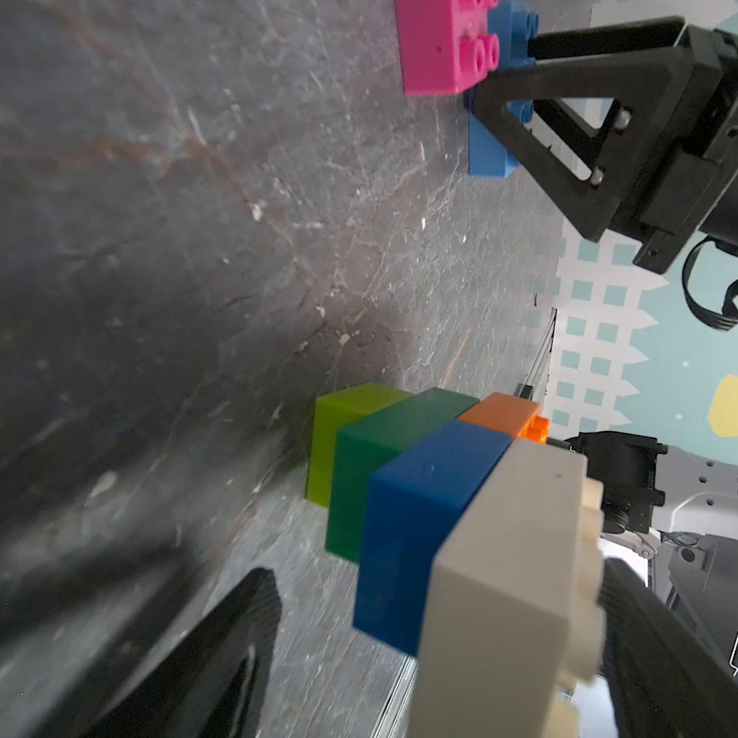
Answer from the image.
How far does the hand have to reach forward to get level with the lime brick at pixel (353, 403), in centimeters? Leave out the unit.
4.4
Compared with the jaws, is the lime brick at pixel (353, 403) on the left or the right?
left
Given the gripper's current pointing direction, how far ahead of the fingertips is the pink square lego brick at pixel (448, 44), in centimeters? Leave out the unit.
9.2
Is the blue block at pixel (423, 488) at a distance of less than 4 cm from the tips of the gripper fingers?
yes
